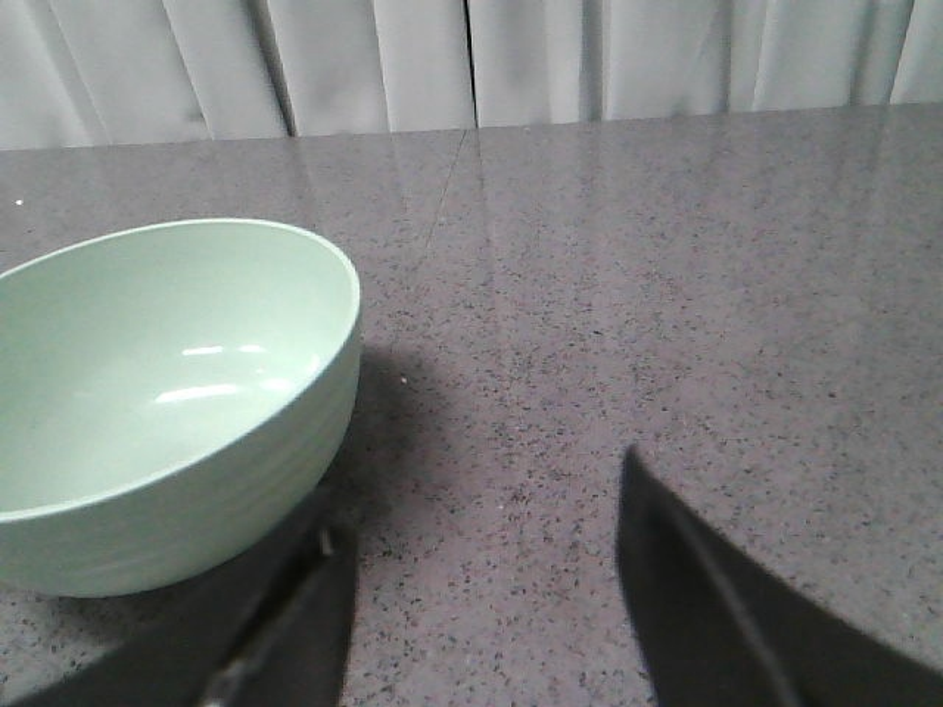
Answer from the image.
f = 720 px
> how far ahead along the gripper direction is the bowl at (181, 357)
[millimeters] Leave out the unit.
263
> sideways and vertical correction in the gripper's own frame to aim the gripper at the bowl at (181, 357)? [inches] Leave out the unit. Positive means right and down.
-6.2, 3.0
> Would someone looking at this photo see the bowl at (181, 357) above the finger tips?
yes
